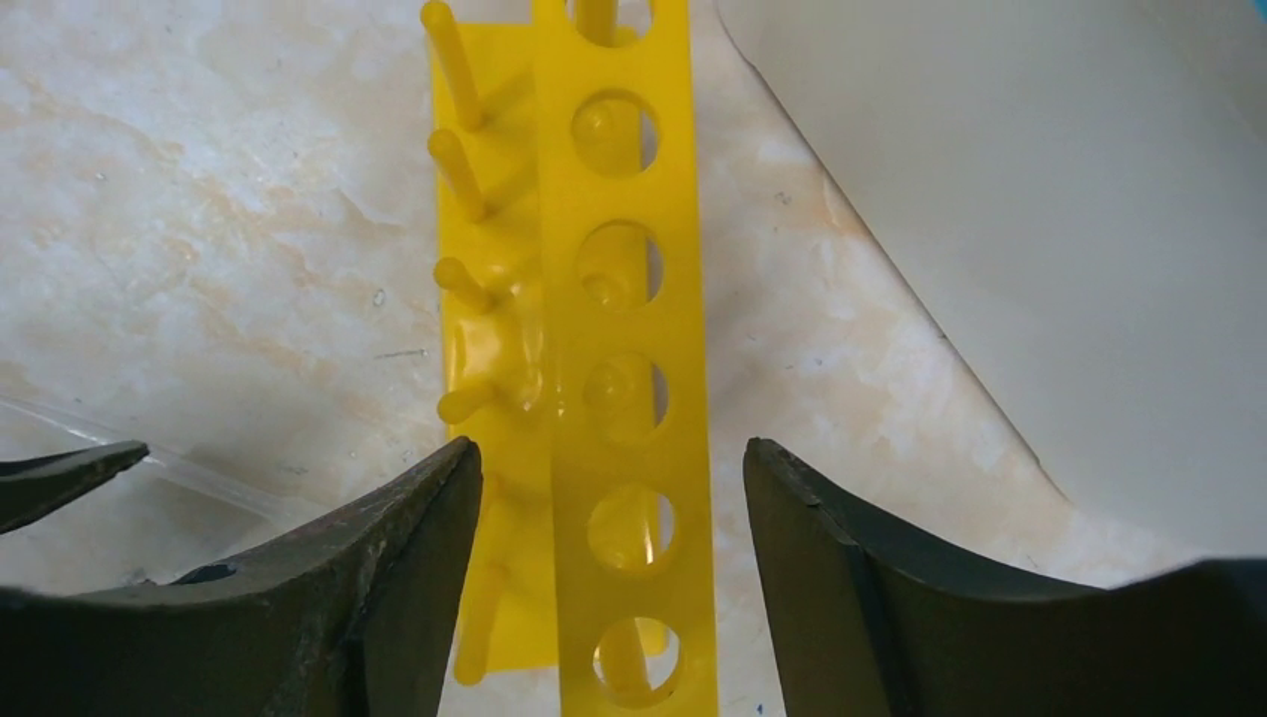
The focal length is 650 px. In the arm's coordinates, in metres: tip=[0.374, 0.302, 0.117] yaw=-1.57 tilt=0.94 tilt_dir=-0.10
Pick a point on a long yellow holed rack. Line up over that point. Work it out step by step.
Long yellow holed rack: pixel (574, 314)
Going straight down, the gripper lands at: (614, 450)
Gap right in the picture ~ -0.010 m
Gap up in the picture ~ 0.032 m
Picture right, in the arm's axes = (cos(yaw), sin(yaw)) = (cos(-1.57), sin(-1.57)) = (0.001, -1.000)
Picture up, in the arm's axes = (-sin(yaw), cos(yaw)) = (1.000, 0.001)
Move = gap right * picture right + gap up * picture up = -0.010 * (0.001, -1.000) + 0.032 * (1.000, 0.001) = (0.032, 0.010) m
New position = tip + move = (0.374, 0.302) + (0.032, 0.010) = (0.406, 0.312) m
Length of the move = sqrt(0.032**2 + 0.010**2) = 0.034 m
Already lined up (within 0.02 m)? 0.034 >= 0.02, so no
